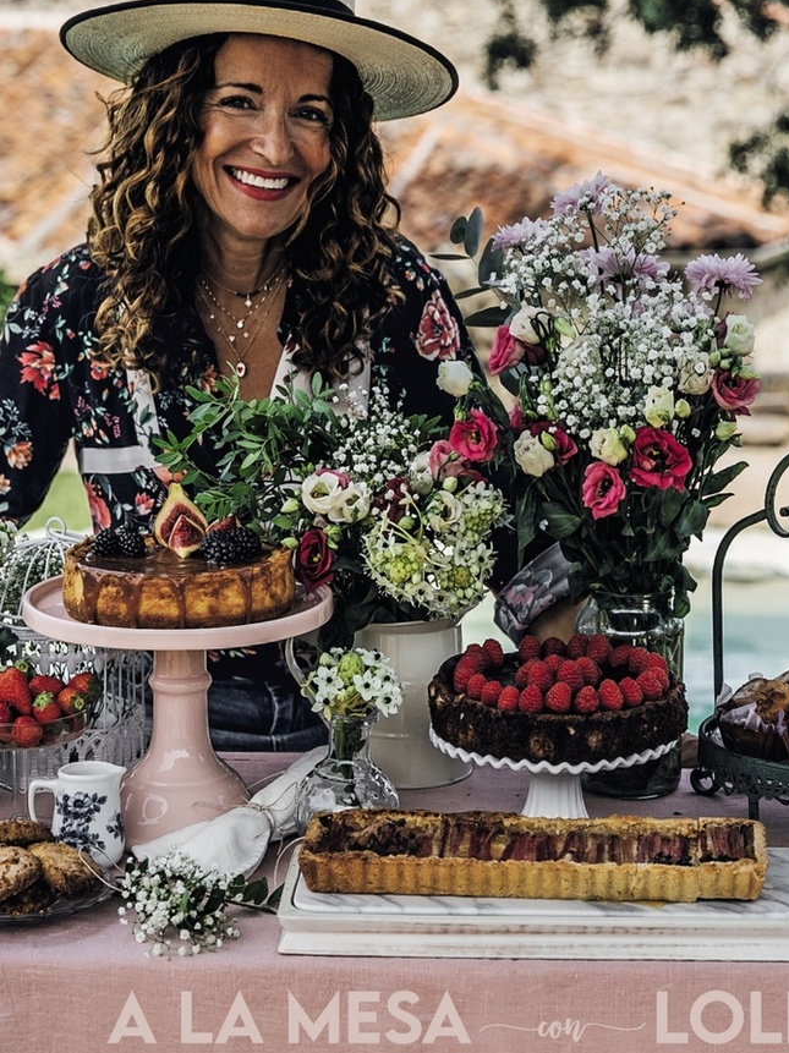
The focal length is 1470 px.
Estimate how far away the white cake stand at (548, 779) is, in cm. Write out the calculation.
Edges: (428, 735), (677, 746)
Real size ≈ 31.2 cm
Size in pixels = √((677 − 428)² + (746 − 735)²) = 249 px
Distance = focal length × real size / size in pixels = 1470 × 31.2 / 249 = 184.2 cm
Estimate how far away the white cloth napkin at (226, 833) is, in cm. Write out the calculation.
Edges: (133, 854), (327, 748)
Real size ≈ 27.0 cm
Size in pixels = √((327 − 133)² + (854 − 748)²) = 221 px
Distance = focal length × real size / size in pixels = 1470 × 27.0 / 221 = 179.6 cm
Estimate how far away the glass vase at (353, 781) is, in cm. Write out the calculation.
Edges: (373, 714), (300, 833)
Real size ≈ 18.0 cm
Size in pixels = √((373 − 300)² + (833 − 714)²) = 140 px
Distance = focal length × real size / size in pixels = 1470 × 18.0 / 140 = 189.0 cm
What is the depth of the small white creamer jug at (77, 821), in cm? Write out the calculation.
Edges: (103, 762), (103, 869)
Real size ≈ 12.8 cm
Size in pixels = 869 − 762 = 107 px
Distance = focal length × real size / size in pixels = 1470 × 12.8 / 107 = 175.9 cm
